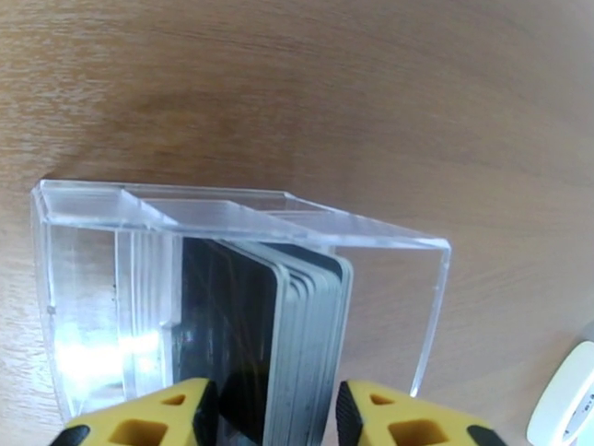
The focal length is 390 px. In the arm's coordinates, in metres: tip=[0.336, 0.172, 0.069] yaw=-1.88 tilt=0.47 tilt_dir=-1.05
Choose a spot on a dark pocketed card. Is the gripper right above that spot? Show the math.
Dark pocketed card: at (222, 342)
Where the gripper would land: (299, 385)
Error right in the picture ≈ -0.018 m
Error up in the picture ≈ 0.012 m
Picture right, in the arm's axes = (cos(yaw), sin(yaw)) = (cos(-1.88), sin(-1.88)) = (-0.304, -0.953)
Picture up, in the arm's axes = (-sin(yaw), cos(yaw)) = (0.953, -0.304)
Move = error right × picture right + error up × picture up = -0.018 × (-0.304, -0.953) + 0.012 × (0.953, -0.304) = (0.017, 0.014) m
New position = tip + move = (0.336, 0.172) + (0.017, 0.014) = (0.353, 0.186) m
Length of the move = √(0.017² + 0.014²) = 0.022 m
Lined up (within 0.02 m)? 0.022 ≥ 0.02, so no
